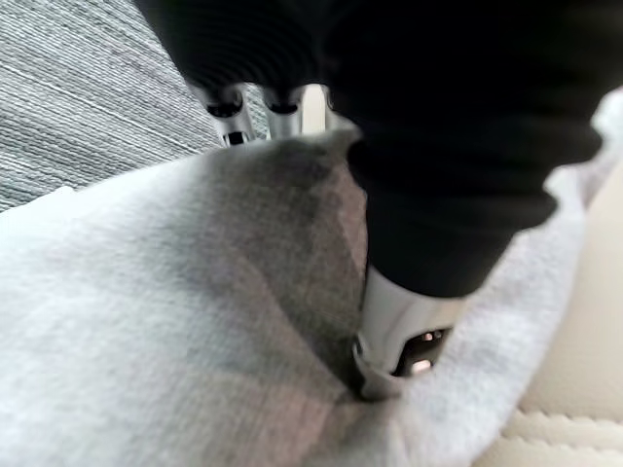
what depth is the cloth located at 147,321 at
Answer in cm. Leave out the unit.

7.6

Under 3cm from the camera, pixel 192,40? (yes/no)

No.

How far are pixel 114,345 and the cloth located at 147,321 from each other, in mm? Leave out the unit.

8

